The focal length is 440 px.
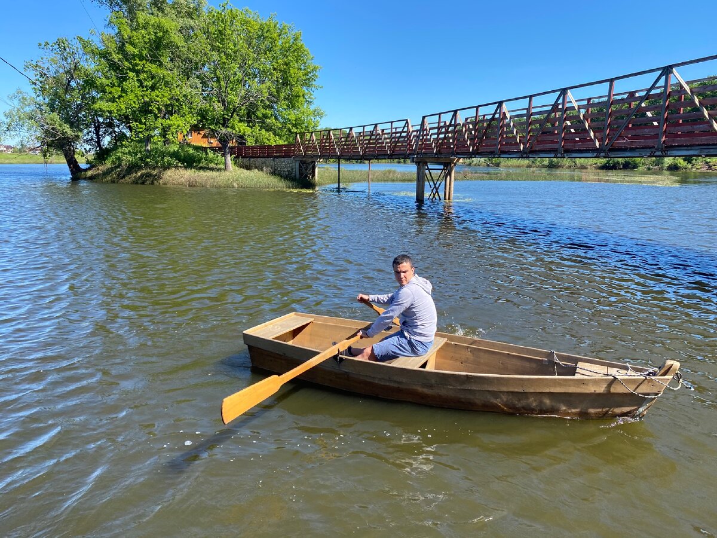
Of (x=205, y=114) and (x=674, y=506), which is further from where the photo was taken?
(x=205, y=114)

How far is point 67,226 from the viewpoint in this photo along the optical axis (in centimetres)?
1855

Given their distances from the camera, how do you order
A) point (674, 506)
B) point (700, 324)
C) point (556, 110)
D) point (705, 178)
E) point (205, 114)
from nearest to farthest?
point (674, 506), point (700, 324), point (556, 110), point (205, 114), point (705, 178)

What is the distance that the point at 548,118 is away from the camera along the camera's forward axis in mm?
17422

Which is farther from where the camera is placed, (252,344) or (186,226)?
(186,226)

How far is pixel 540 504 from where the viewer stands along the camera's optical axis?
427 cm

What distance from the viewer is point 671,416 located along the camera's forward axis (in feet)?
18.9

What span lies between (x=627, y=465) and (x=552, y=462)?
82cm

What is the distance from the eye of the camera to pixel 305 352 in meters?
6.38

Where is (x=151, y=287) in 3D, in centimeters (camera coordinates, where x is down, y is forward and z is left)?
(47, 1095, 516)

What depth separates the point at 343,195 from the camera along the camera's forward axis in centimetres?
3719

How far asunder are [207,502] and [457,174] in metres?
71.3

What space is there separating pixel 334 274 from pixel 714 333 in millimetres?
8599

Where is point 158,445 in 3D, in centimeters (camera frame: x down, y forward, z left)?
(206, 512, 234)

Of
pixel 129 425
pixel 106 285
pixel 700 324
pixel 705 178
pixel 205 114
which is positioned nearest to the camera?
pixel 129 425

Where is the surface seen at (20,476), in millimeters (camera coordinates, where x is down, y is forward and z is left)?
(2175, 4602, 3547)

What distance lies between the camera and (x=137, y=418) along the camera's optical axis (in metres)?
5.63

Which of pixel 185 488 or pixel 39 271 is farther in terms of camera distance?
pixel 39 271

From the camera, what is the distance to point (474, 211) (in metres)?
28.1

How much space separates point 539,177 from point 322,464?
221ft

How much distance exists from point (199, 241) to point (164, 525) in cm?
1358

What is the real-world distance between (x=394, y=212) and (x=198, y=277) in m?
16.7

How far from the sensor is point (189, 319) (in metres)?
8.89
